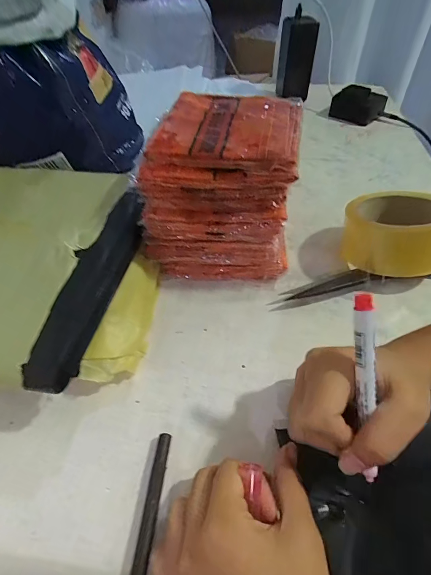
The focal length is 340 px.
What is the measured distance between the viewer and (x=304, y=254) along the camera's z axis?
374 millimetres

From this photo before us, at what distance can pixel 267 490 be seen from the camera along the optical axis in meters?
0.193

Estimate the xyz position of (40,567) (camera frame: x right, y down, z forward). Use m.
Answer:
(-0.099, 0.158, 0.190)

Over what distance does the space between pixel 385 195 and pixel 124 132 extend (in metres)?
0.329

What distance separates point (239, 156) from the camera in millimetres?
267

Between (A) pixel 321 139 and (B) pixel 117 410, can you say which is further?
(A) pixel 321 139

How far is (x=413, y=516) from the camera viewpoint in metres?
0.216

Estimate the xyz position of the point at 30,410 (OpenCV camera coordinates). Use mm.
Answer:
(-141, 94, 256)

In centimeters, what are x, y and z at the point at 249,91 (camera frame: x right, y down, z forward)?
(7.4, -42.4, 72.9)

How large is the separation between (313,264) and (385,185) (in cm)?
21.1

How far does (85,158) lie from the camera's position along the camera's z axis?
41.0 cm

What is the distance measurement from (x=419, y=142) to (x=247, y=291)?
44.9cm

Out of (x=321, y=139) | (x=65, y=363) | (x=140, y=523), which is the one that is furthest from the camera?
(x=321, y=139)

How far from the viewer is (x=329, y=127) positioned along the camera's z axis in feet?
1.967

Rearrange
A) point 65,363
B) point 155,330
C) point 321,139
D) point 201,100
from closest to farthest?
point 65,363, point 155,330, point 201,100, point 321,139

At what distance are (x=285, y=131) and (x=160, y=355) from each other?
217mm

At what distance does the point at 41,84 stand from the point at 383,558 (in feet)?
1.571

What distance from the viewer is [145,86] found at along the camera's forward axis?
2.751 ft

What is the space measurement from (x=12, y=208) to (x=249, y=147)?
23.5 centimetres

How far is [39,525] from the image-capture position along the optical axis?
20.6 cm

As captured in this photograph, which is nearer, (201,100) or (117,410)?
(117,410)

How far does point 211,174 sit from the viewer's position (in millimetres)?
269

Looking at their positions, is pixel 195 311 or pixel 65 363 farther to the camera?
pixel 195 311
